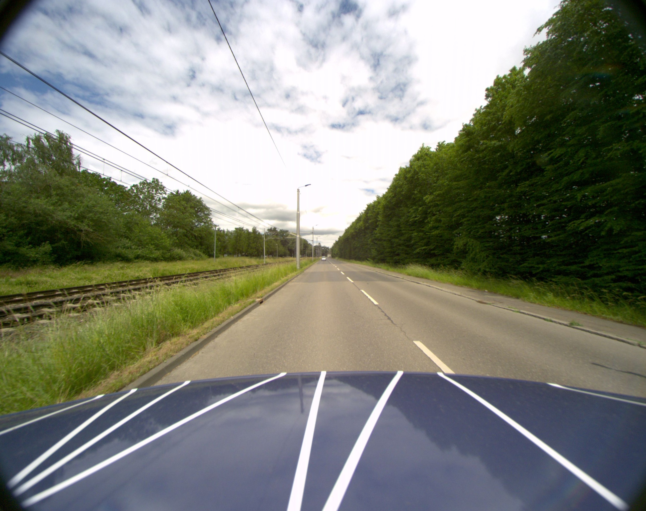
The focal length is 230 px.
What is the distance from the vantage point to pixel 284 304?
26.5ft

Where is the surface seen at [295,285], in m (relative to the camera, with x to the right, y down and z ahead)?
(-1.67, 1.56, 13.12)

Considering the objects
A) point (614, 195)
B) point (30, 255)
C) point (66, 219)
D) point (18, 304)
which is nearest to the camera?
point (614, 195)

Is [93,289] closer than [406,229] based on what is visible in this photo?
Yes

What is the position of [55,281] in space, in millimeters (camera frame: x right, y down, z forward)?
(-15127, 1322, 12787)

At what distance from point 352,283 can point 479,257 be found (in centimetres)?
783

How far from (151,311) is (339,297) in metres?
6.17

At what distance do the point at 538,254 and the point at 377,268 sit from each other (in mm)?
19465

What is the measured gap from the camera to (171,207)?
42.9m

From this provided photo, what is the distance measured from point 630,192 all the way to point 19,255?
112 ft

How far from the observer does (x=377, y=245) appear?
129 ft

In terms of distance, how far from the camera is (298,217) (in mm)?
23993

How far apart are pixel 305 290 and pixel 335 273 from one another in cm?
1059

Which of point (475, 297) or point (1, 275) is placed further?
point (1, 275)

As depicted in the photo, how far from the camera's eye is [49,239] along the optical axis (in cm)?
2097

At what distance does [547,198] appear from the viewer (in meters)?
10.3

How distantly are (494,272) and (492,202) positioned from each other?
397 centimetres

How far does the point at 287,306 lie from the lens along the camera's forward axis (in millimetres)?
7757

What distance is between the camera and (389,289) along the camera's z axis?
11292 mm

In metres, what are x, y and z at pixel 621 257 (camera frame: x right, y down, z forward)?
(9.11, -0.01, 6.94)

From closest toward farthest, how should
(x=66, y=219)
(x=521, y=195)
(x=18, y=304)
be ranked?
1. (x=18, y=304)
2. (x=521, y=195)
3. (x=66, y=219)

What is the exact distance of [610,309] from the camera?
754 cm

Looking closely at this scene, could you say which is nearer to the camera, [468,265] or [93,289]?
[93,289]
